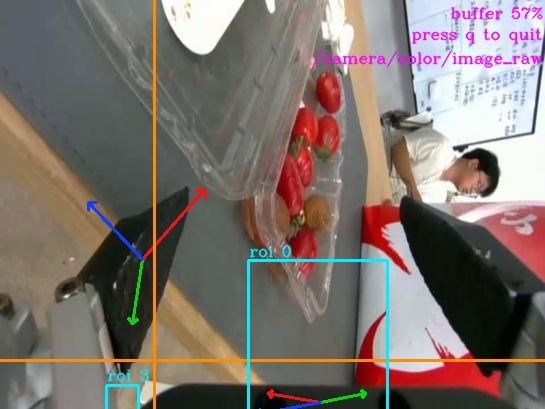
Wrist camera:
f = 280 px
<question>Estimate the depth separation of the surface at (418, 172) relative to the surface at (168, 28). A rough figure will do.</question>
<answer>approximately 1.89 m</answer>
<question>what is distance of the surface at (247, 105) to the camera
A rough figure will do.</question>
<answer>approximately 0.18 m</answer>
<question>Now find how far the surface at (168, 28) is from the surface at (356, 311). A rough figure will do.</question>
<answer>approximately 0.35 m</answer>
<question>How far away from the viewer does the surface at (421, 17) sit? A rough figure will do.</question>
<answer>approximately 2.50 m</answer>
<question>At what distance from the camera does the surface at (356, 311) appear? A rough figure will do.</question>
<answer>approximately 0.38 m</answer>
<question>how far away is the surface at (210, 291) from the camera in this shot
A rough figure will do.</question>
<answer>approximately 0.14 m</answer>
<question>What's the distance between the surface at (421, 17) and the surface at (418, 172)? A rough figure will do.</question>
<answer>approximately 1.25 m</answer>
